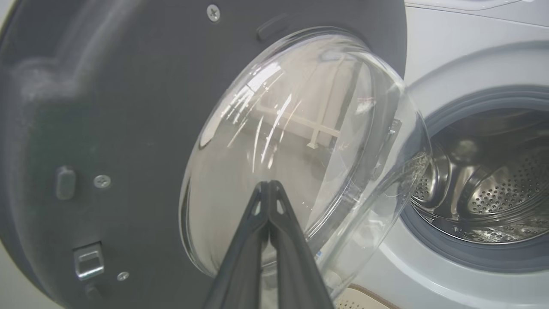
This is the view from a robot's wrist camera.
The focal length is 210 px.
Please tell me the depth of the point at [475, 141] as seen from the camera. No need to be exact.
The camera is 14 in from the point at [475, 141].

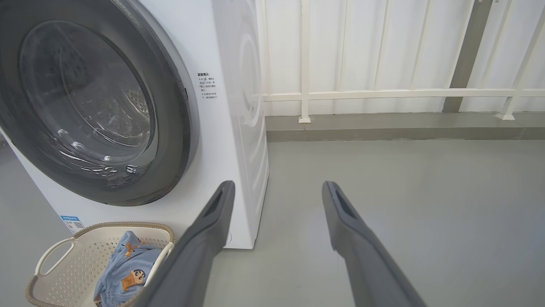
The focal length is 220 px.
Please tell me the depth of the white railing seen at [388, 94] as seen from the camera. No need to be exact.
The camera is 44 in from the white railing seen at [388, 94].

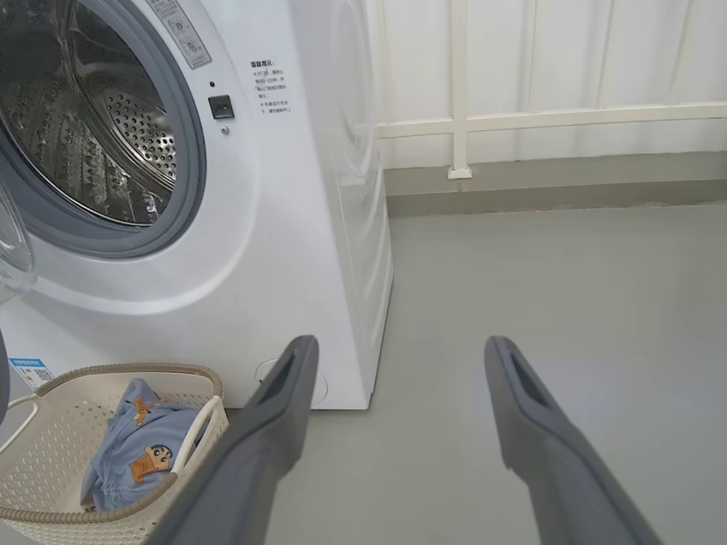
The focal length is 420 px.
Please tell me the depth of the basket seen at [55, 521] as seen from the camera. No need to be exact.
The camera is 16 in from the basket seen at [55, 521].

